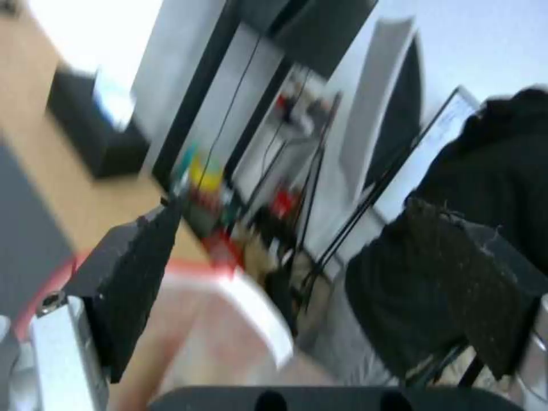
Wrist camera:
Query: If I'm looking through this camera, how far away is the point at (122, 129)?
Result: The point at (122, 129) sits about 65.6 centimetres away.
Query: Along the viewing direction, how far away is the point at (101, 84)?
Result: The point at (101, 84) sits about 62.7 centimetres away.
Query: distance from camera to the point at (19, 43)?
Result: Somewhere near 67.2 centimetres.
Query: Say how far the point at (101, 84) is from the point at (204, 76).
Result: It's about 27.5 centimetres.
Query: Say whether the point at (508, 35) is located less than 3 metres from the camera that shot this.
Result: yes
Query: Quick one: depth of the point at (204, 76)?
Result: About 80.9 centimetres from the camera.
